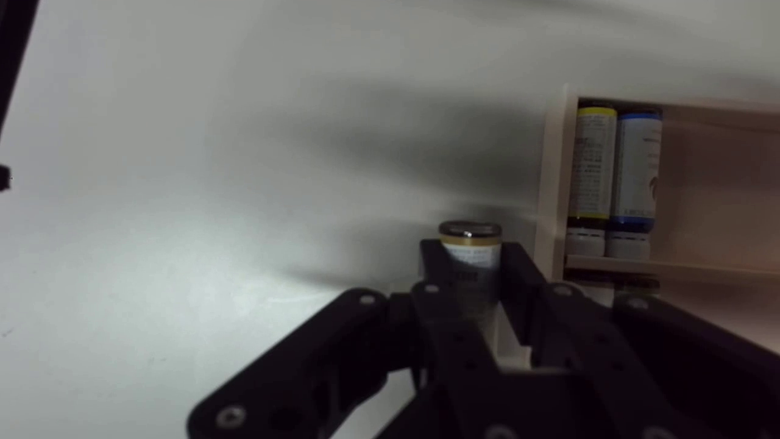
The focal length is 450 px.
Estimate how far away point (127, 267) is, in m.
0.237
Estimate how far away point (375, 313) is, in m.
0.115
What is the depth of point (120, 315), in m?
0.236
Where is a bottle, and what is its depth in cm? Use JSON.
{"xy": [632, 218], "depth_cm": 22.3}
